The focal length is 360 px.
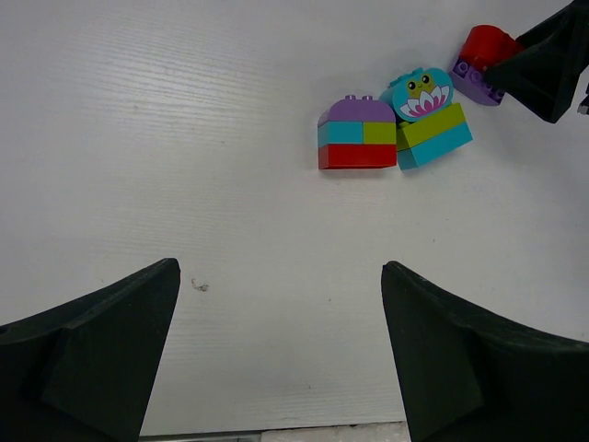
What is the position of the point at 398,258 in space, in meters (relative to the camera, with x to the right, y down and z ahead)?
(0.107, 0.031, 0.357)

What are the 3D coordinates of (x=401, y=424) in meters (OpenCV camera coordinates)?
(0.115, 0.205, 0.370)

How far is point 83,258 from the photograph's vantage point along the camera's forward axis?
0.972ft

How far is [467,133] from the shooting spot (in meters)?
0.329

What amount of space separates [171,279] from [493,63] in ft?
1.109

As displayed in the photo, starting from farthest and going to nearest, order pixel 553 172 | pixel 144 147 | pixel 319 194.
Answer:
pixel 553 172
pixel 319 194
pixel 144 147

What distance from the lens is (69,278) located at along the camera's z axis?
29.5cm

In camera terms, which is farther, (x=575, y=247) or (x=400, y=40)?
(x=575, y=247)

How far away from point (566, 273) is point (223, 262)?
380mm

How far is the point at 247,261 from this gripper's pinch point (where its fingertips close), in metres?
0.179

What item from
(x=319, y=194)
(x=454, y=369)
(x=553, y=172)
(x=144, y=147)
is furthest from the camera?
(x=553, y=172)

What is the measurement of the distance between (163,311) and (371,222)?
25.1 cm

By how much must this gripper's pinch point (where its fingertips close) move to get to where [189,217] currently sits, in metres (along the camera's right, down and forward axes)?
(-0.083, -0.025, 0.162)

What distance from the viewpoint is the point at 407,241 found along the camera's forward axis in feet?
1.171

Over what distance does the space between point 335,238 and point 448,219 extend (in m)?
0.122

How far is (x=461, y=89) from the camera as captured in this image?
0.354m

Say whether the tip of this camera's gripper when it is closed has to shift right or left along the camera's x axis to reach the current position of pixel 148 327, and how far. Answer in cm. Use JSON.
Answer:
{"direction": "left", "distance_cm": 4.2}

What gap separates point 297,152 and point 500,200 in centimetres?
22.3

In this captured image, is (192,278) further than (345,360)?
No

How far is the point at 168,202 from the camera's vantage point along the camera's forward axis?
0.307m

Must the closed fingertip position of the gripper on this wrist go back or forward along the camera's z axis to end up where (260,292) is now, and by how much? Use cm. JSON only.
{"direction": "forward", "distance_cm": 18.0}

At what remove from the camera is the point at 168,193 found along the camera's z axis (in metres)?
0.307

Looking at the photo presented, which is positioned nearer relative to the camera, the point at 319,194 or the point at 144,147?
the point at 144,147

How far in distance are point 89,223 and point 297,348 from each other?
8.45 inches

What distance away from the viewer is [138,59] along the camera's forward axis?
29.4 centimetres

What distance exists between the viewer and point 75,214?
0.292 meters

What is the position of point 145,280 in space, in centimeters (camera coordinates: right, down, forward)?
(-4.7, 1.7, 11.7)
